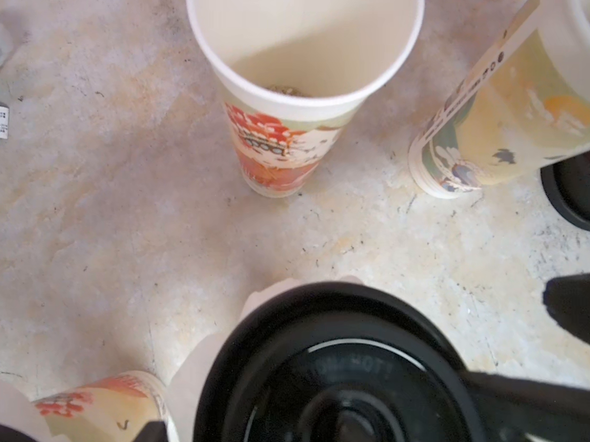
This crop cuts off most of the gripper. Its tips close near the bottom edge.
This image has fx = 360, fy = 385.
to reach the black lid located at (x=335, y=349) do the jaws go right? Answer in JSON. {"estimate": true}
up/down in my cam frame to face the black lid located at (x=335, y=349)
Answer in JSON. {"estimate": "up"}
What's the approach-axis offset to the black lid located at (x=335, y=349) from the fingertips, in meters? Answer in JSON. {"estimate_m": 0.011}
